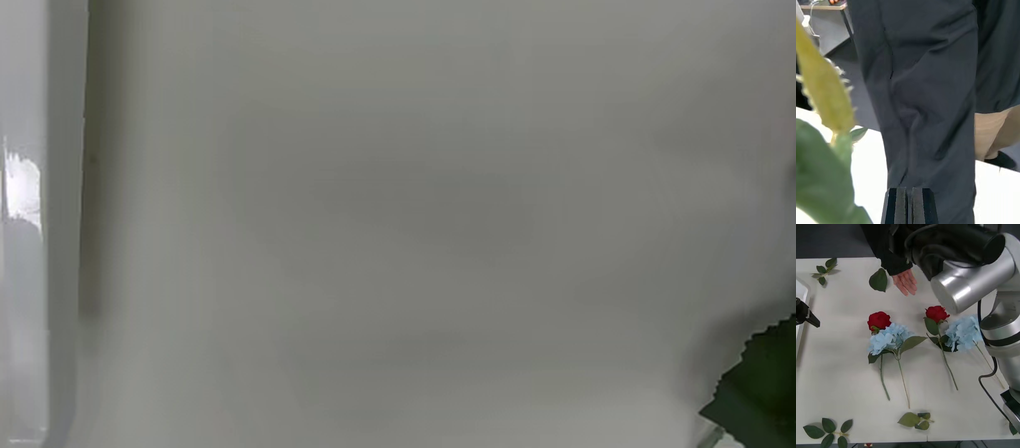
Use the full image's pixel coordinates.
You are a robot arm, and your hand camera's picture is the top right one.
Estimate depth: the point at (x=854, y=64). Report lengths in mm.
2233 millimeters.
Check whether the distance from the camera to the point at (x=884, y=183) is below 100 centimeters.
yes
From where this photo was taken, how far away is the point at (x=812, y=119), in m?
Around 0.663 meters.
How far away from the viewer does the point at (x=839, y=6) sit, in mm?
Depth: 1562 millimeters.
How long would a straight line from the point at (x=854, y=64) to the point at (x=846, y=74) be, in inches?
roughly 6.9 inches
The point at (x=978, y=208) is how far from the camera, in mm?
It's roughly 406 millimeters from the lens.
